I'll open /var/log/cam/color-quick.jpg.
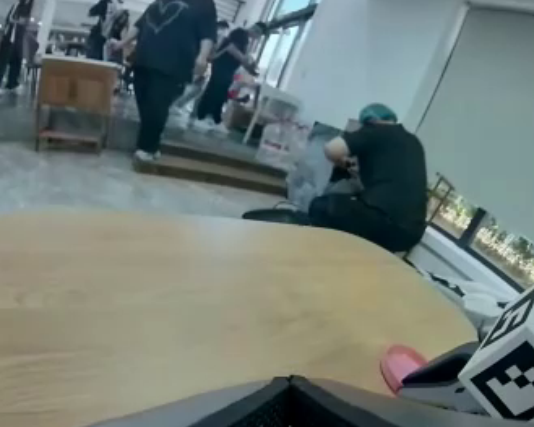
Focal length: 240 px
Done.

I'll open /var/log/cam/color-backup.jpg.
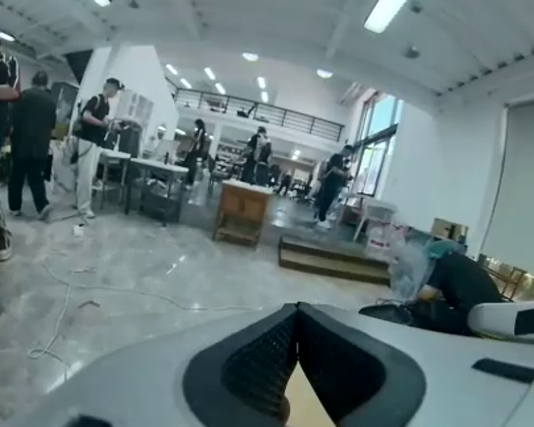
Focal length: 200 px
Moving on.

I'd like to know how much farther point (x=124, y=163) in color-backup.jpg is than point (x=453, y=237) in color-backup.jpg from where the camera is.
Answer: about 101.5cm
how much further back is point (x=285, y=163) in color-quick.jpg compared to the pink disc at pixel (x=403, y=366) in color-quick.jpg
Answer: about 244.3cm
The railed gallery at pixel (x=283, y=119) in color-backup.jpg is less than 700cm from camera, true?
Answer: yes
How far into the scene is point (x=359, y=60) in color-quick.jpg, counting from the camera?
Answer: about 247.0cm
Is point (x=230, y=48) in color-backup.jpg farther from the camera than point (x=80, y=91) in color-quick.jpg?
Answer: yes
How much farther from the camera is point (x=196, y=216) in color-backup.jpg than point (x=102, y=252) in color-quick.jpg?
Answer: 245.3cm
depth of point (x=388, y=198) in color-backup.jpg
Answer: about 335.4cm
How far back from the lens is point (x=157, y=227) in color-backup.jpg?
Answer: about 234.5cm
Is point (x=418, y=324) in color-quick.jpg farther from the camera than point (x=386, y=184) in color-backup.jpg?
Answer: no
